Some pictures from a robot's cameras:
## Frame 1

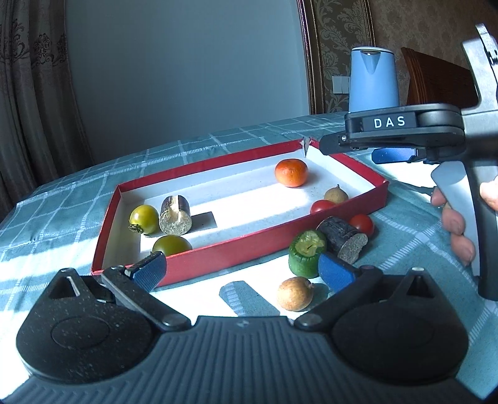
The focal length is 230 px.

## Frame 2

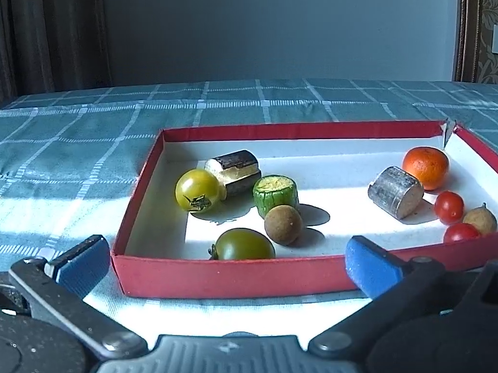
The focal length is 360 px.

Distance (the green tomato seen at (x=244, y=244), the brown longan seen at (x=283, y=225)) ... 32 mm
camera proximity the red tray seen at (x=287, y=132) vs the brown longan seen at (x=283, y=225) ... the brown longan
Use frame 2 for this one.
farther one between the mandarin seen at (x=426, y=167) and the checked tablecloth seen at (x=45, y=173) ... the checked tablecloth
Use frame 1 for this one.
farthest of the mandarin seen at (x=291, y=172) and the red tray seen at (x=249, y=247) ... the mandarin
